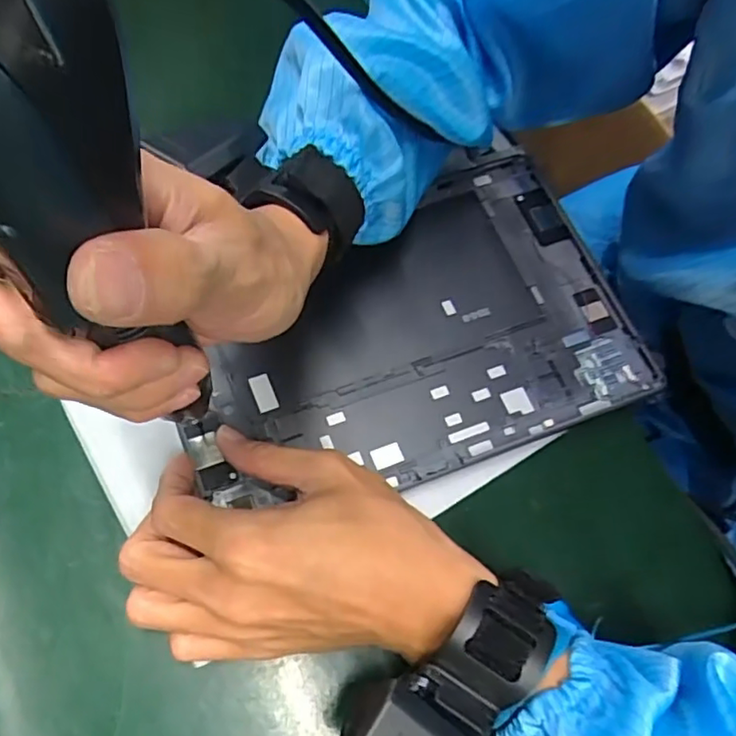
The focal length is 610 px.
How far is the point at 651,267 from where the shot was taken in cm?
36.6

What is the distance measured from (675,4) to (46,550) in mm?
366

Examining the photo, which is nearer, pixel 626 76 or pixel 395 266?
pixel 626 76

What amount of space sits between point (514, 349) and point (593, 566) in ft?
0.39

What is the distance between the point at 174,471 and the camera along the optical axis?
273mm

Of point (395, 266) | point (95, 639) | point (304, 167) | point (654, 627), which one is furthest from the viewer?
point (395, 266)

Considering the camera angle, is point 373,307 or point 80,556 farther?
point 373,307

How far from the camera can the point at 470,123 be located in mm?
331

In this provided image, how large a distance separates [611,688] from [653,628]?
0.10 metres

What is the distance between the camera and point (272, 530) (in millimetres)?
229

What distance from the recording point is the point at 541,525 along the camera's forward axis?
1.042 ft

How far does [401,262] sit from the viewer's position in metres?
0.36

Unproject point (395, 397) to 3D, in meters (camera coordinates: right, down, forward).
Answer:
(0.013, 0.017, 0.332)

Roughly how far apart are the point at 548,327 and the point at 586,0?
0.15 m

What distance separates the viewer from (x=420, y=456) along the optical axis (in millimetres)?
320

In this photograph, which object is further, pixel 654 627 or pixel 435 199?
pixel 435 199

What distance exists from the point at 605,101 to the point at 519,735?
0.30 meters

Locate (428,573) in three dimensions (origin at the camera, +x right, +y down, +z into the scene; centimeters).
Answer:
(2.4, 8.4, 24.6)

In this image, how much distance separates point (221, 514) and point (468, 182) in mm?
260

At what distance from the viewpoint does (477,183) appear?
1.294 ft

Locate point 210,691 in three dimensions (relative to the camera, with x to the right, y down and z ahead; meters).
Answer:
(-0.071, 0.147, 0.260)

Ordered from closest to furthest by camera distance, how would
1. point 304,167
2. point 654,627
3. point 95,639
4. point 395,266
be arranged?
1. point 304,167
2. point 95,639
3. point 654,627
4. point 395,266

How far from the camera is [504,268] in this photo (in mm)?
375
